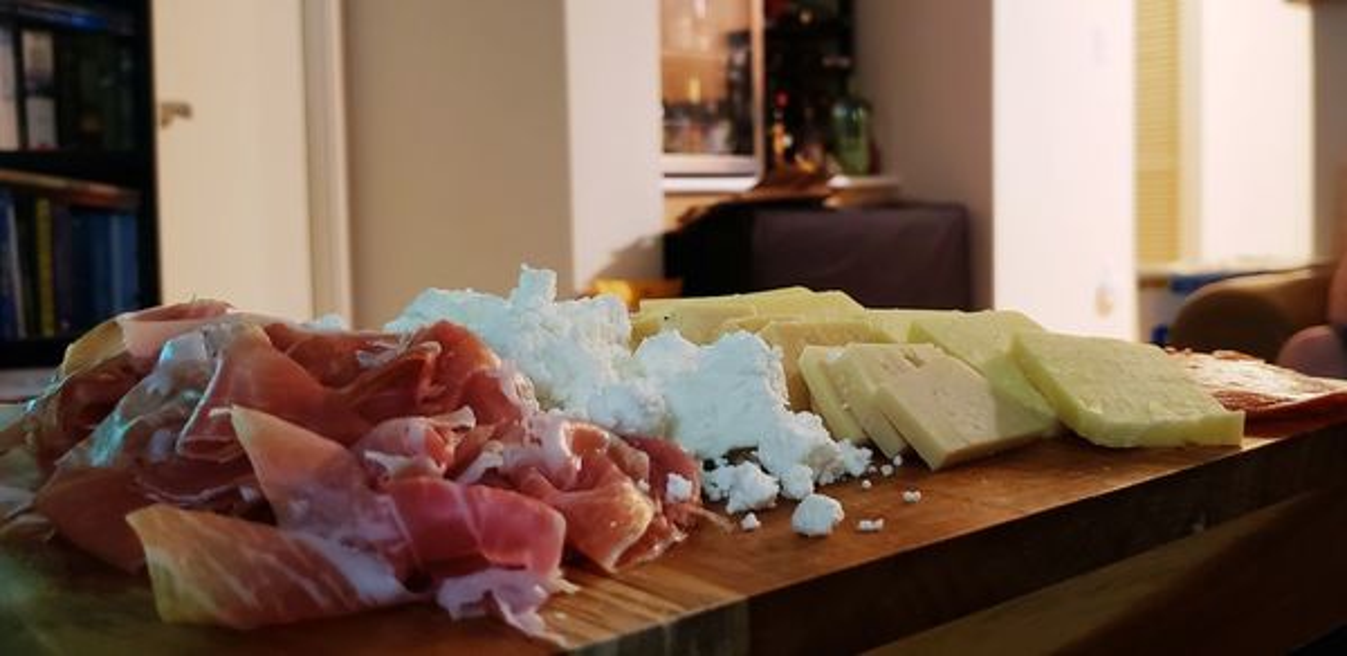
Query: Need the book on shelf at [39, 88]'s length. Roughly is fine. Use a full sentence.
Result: A ruler laid along the book on shelf at [39, 88] would read about 21 cm.
